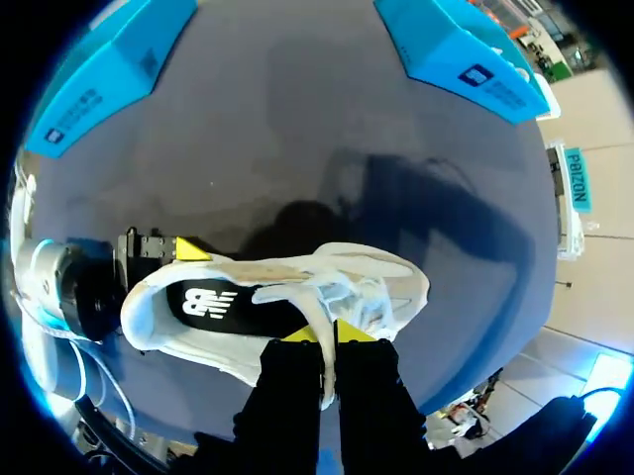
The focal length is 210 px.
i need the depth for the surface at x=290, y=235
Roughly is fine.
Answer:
9 inches
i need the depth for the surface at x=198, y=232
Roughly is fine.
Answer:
8 inches
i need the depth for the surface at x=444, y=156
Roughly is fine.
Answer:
10 inches
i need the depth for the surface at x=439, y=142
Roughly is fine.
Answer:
10 inches
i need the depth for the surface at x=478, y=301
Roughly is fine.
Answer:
11 inches
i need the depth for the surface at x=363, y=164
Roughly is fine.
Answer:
9 inches
